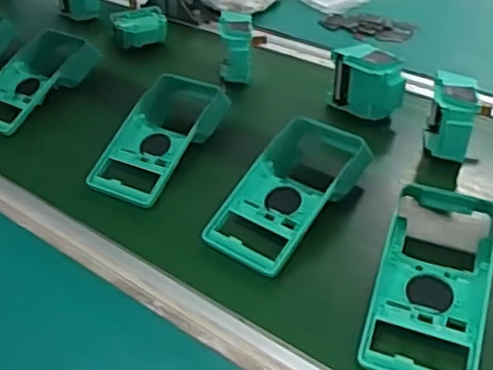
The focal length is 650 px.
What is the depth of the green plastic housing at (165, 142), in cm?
71.9
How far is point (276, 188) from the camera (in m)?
0.600
